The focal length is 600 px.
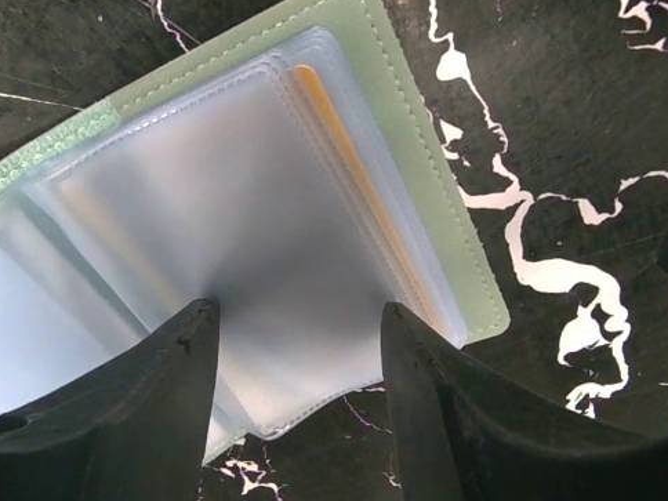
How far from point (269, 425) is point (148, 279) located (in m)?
0.07

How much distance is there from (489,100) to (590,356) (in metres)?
0.10

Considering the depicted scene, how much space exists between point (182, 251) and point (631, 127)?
0.364ft

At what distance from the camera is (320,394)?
0.18m

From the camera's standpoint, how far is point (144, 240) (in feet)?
0.46

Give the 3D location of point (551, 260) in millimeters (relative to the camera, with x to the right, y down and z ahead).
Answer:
(59, 3, 164)

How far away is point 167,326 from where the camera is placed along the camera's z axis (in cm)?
12.3

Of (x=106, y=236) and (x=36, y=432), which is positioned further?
(x=106, y=236)

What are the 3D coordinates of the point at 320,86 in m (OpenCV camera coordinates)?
(-0.003, -0.035, 0.126)

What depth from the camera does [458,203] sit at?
0.490ft

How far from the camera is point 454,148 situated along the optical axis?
0.14m

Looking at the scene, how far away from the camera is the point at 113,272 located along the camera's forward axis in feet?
0.47

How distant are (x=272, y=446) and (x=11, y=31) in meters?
0.14

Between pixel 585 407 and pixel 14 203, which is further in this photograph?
pixel 585 407

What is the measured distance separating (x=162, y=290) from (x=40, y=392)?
48 mm

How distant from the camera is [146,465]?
0.275 feet

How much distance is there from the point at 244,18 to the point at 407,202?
0.187ft

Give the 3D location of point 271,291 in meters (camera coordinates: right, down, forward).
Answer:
(-0.016, 0.011, 0.152)

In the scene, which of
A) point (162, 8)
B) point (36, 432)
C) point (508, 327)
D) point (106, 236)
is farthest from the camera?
point (508, 327)

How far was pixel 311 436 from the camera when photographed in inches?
7.60

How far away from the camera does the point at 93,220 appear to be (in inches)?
5.30

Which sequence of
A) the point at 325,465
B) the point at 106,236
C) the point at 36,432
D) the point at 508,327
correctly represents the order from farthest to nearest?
the point at 325,465
the point at 508,327
the point at 106,236
the point at 36,432

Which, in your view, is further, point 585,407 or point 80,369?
point 585,407
